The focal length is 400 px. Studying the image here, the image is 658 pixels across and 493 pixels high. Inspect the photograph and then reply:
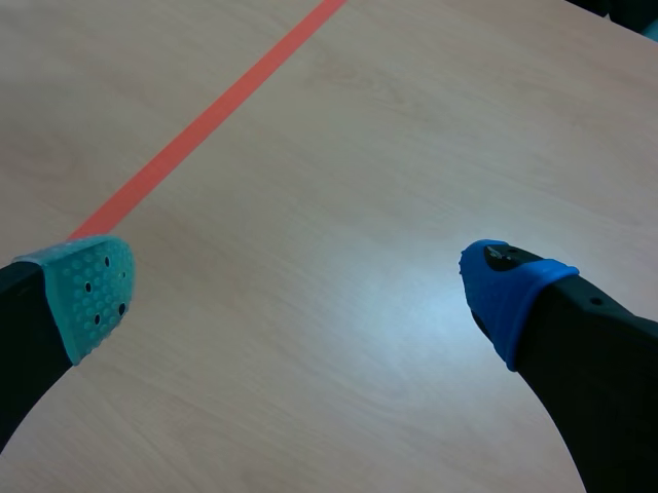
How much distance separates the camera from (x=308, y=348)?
283mm

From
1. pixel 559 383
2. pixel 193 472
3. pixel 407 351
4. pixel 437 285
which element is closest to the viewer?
pixel 559 383

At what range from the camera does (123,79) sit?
1.200 feet

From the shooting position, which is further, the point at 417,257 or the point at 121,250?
the point at 417,257

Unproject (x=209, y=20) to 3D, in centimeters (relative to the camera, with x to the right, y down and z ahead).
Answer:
(-13.1, -23.4, 41.4)

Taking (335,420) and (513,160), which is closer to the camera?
(335,420)

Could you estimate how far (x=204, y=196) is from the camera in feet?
1.063

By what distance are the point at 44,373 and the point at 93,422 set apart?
20.6 centimetres

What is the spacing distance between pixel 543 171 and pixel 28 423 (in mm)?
447

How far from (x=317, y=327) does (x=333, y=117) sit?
0.199m

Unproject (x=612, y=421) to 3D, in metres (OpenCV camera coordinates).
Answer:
(0.047, 0.030, 0.068)

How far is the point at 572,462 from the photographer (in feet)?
0.888

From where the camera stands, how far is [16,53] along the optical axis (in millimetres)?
364

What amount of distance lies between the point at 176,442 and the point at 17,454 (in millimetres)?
90

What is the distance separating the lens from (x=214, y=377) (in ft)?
0.874

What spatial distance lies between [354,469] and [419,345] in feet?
0.309

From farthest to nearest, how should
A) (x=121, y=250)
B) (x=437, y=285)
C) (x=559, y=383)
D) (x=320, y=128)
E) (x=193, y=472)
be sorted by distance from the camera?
(x=320, y=128) → (x=437, y=285) → (x=193, y=472) → (x=121, y=250) → (x=559, y=383)

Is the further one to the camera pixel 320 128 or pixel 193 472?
pixel 320 128

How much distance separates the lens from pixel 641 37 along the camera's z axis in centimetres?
49.1

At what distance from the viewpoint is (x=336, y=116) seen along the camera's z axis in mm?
377

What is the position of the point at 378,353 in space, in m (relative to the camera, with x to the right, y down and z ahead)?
(0.031, 0.078, 0.287)

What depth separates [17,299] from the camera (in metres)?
0.073

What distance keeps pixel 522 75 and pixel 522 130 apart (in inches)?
3.20
